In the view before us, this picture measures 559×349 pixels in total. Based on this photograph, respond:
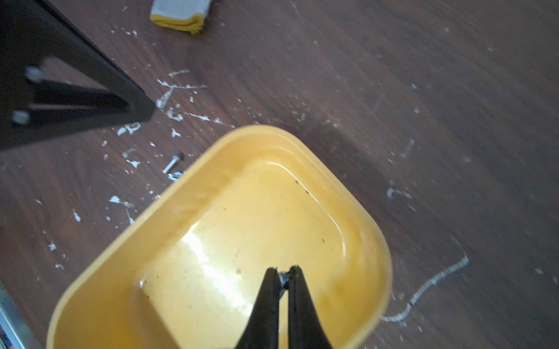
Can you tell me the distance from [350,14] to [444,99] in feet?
0.46

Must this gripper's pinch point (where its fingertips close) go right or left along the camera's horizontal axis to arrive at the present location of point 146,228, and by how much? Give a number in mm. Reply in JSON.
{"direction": "left", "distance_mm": 114}

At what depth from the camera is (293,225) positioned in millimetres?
204

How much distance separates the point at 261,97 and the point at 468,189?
0.772ft

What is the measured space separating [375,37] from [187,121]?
235 mm

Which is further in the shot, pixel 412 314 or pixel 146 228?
pixel 412 314

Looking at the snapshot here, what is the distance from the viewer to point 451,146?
20.5cm

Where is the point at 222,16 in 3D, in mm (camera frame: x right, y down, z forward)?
(-70, -178, 241)

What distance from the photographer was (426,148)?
20.6cm

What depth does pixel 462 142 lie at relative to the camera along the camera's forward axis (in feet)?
0.67

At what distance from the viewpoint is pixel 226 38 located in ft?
0.78

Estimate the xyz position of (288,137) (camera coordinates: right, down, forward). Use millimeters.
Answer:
(7, -25, 156)

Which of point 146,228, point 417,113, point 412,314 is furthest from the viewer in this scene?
point 417,113

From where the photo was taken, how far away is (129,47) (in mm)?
245

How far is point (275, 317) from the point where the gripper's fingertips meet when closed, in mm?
25

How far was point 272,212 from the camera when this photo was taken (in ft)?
0.68

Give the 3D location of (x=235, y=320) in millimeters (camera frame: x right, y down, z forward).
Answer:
(-43, 139, 196)

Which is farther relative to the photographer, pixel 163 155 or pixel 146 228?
pixel 163 155

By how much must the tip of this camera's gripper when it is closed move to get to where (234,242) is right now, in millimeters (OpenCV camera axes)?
(-48, 19, 111)

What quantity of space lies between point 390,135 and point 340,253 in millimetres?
127

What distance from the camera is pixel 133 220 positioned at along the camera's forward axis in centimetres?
21.8

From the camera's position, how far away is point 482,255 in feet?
0.62

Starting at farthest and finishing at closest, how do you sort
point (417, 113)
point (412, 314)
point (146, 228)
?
point (417, 113) → point (412, 314) → point (146, 228)

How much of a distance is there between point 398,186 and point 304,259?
0.12m

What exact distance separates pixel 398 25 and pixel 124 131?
0.34 m

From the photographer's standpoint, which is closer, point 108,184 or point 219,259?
point 219,259

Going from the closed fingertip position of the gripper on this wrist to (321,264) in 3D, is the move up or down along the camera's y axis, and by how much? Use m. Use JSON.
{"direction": "down", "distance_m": 0.036}
